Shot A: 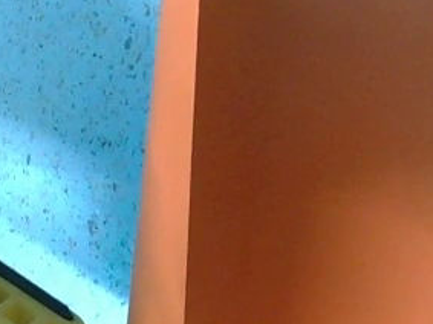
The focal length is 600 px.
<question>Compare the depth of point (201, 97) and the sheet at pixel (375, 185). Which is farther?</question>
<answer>point (201, 97)</answer>
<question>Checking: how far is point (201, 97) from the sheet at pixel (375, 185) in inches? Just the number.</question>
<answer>2.2</answer>
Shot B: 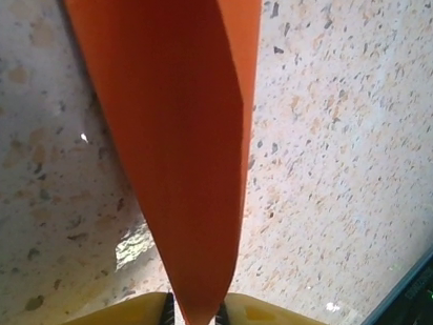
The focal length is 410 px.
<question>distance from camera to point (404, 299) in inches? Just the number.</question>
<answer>13.9</answer>
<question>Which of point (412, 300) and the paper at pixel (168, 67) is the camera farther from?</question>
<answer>point (412, 300)</answer>
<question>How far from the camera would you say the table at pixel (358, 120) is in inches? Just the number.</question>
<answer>5.9</answer>
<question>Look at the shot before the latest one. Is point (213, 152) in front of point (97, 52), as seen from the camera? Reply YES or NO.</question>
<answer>YES</answer>
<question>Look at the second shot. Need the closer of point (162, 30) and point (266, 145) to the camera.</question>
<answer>point (162, 30)</answer>
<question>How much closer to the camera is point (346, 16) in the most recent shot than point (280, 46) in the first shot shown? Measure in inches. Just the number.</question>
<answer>2.0</answer>
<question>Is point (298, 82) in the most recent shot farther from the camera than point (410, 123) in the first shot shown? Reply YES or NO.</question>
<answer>NO</answer>
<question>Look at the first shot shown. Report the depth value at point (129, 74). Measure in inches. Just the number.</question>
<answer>8.9</answer>
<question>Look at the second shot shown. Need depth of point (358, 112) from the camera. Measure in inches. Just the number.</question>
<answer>5.8</answer>
